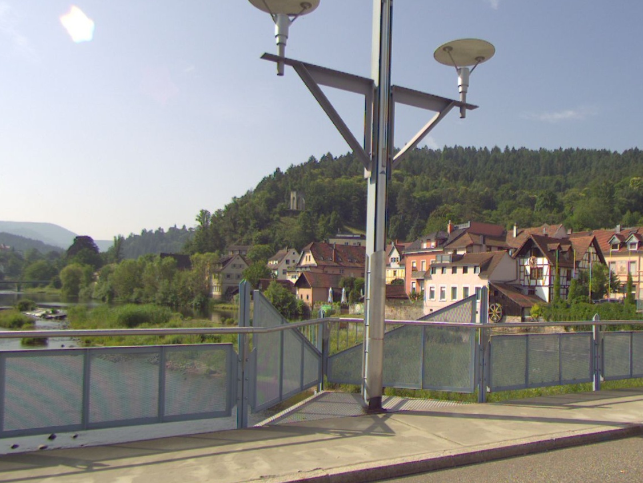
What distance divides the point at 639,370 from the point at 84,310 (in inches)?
3052

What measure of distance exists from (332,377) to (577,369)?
12.0 ft

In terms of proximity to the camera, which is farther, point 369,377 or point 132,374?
point 369,377

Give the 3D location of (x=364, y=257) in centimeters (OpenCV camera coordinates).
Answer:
(54, 19, 672)

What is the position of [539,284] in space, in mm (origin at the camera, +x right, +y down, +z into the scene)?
(29528, 5510, 73719)

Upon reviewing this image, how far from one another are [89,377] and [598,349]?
6977 mm

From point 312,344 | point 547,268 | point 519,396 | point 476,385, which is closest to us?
point 476,385

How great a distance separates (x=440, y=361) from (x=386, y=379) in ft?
2.56

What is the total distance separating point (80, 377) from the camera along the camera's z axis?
520 centimetres

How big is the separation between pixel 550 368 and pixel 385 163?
12.3 ft

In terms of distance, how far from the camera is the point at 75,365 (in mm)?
5190

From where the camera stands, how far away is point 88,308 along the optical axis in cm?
7667

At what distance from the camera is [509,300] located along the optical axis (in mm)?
70562

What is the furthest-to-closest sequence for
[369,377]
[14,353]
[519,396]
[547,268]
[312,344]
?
[547,268]
[519,396]
[312,344]
[369,377]
[14,353]

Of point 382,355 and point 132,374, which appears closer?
point 132,374

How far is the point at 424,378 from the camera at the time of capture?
23.9 ft

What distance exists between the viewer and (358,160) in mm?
6685

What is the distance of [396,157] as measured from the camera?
6999mm

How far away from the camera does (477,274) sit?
75.4 metres

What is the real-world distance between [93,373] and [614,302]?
63080mm

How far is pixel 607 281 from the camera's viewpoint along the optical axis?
7417 cm

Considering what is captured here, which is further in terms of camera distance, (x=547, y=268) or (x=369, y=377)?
(x=547, y=268)

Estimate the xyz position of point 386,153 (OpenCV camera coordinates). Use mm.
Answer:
(793, -1012, 6778)
